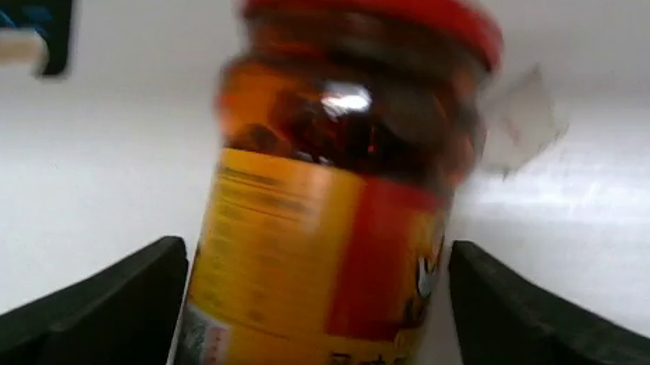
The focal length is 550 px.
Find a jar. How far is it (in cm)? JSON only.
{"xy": [353, 129], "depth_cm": 10.5}
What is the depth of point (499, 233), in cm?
15.8
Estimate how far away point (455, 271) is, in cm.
14.2
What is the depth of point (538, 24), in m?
0.160
